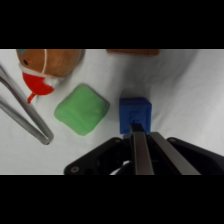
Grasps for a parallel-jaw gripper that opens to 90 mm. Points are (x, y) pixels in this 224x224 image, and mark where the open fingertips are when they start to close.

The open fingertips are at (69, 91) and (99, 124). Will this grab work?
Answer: Yes

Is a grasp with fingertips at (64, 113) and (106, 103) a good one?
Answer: No

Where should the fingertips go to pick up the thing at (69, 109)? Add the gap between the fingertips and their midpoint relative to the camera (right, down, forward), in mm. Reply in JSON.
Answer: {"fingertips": [[63, 96], [98, 124]], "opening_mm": 90, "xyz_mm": [-63, -5, 248]}

